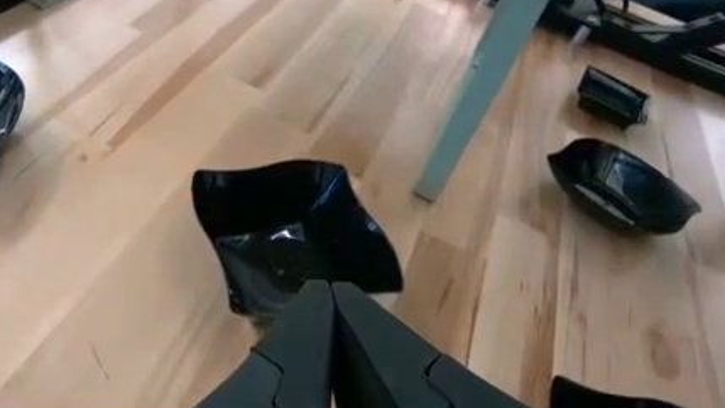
How much further along its pointing direction must the tool tip go to reach the level of the wavy-edged plate at (294, 229) (cm)? Leave out the unit.
Answer:
19
Please check if the fingers are aligned to the wavy-edged plate at (294, 229) within 2 centimetres. Yes or no?
Answer:
no
